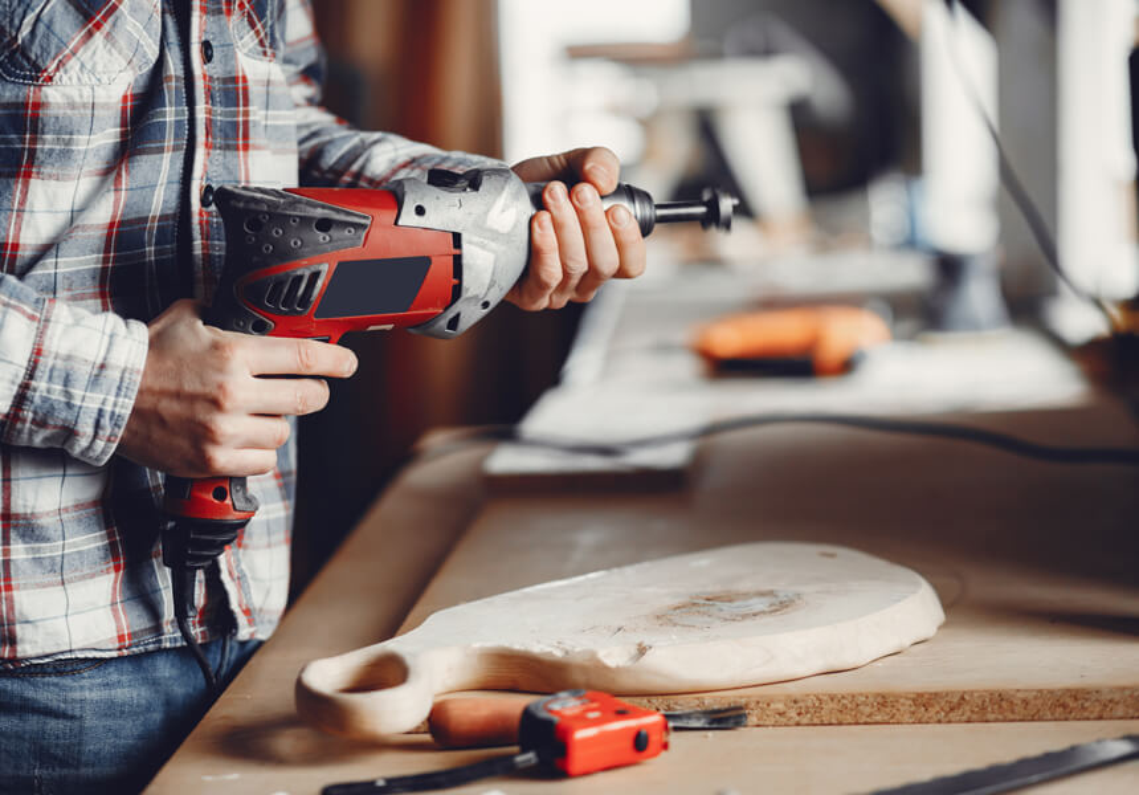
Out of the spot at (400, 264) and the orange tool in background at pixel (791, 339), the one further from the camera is the orange tool in background at pixel (791, 339).
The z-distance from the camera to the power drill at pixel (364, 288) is 1.03 m.
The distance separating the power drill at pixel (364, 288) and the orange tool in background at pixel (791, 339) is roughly 0.97 m.
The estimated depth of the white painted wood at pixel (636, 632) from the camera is 0.98 m.
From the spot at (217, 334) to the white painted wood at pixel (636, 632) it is 0.29 m.
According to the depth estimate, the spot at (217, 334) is 1.00 m from the camera.
